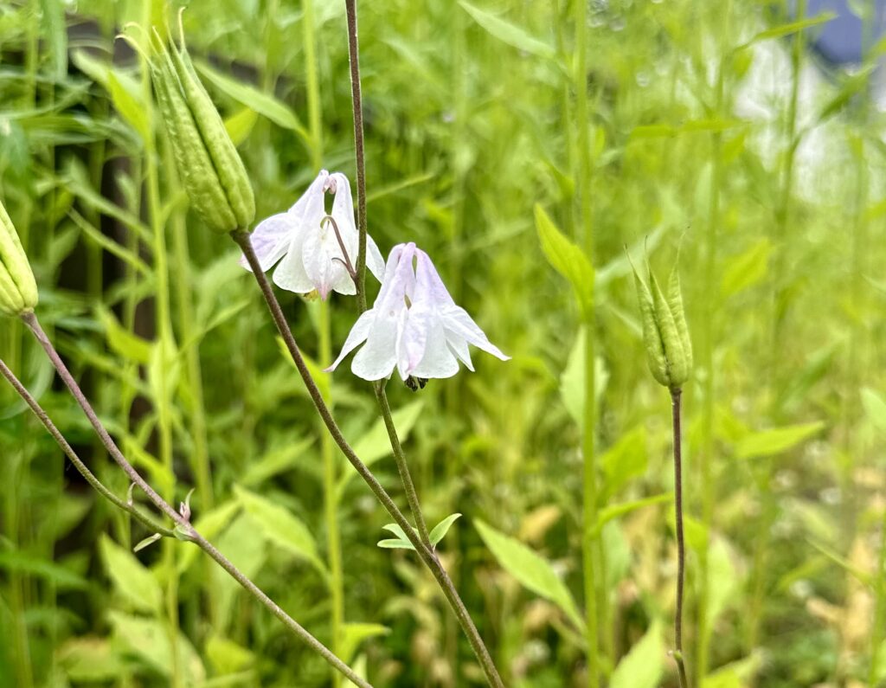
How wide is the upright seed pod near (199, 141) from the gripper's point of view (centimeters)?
The true width of the upright seed pod near (199, 141) is 0.9 centimeters.
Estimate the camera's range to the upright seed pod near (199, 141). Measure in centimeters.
In this image, the depth of the upright seed pod near (199, 141) is roughly 18.5 centimeters.
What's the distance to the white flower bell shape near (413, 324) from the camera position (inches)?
Relative to the camera, the white flower bell shape near (413, 324) sits at a depth of 8.0 inches.
